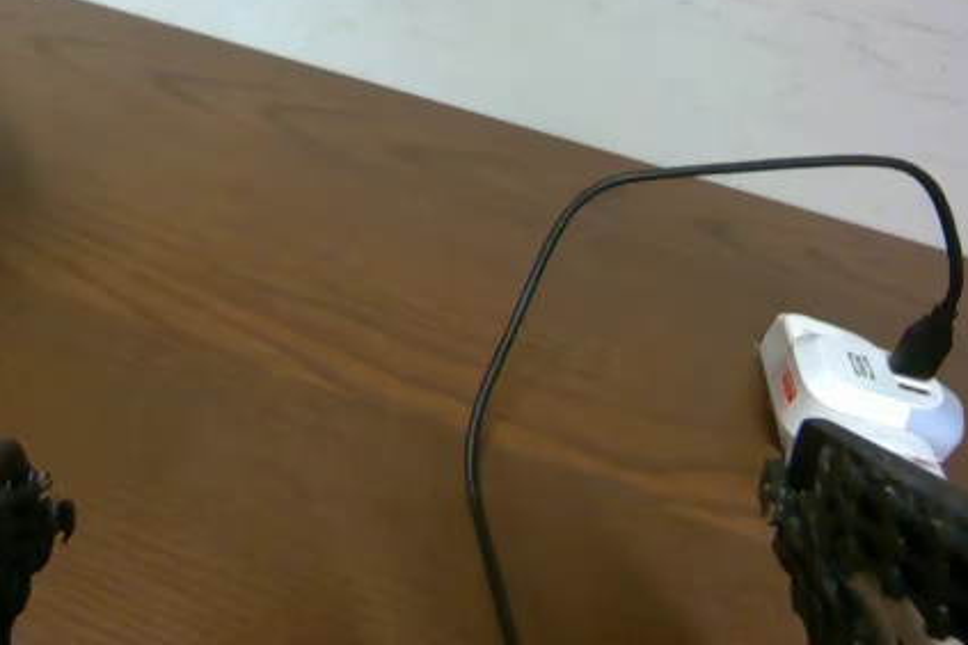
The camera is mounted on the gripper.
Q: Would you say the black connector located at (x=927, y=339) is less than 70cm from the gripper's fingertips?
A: yes
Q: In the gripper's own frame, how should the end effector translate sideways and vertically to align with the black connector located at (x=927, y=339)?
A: right: 22.5cm and down: 10.1cm
